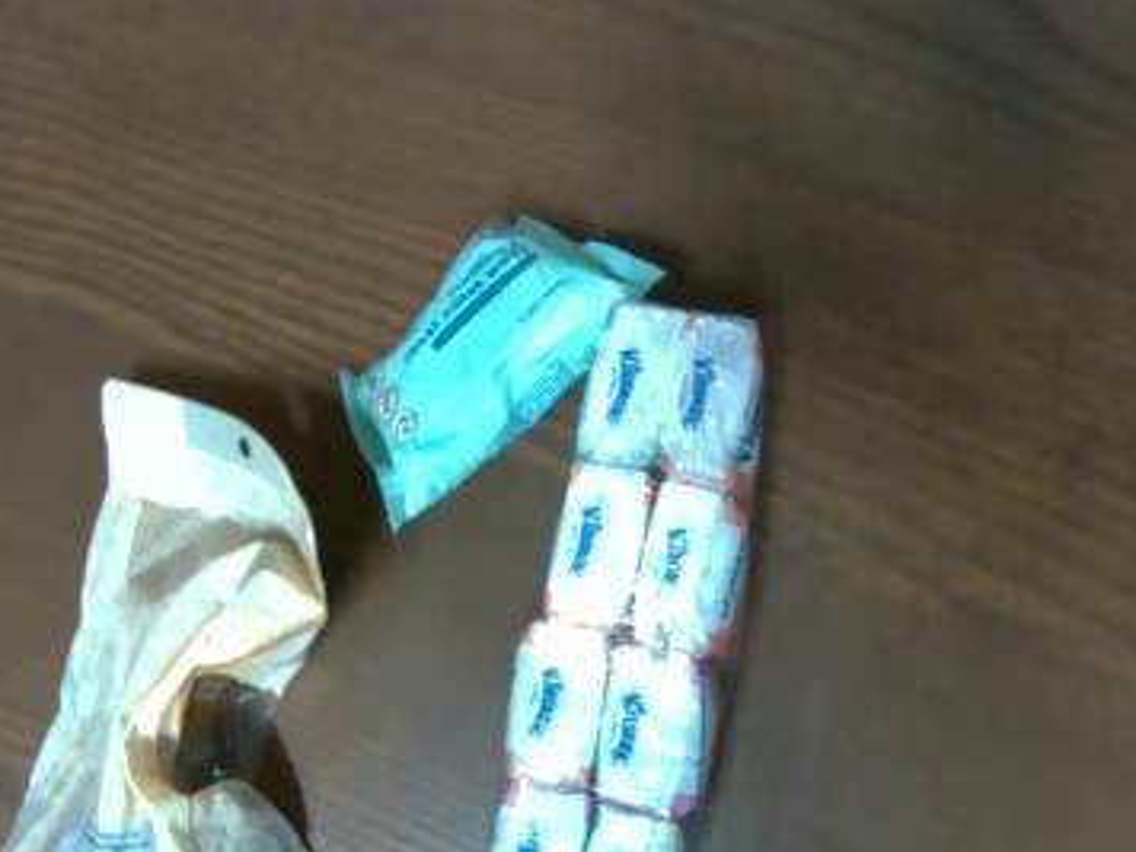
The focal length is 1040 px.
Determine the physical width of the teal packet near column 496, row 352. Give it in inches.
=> 2.2 inches
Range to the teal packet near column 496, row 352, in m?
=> 0.371 metres
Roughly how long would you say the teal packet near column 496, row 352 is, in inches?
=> 4.4 inches
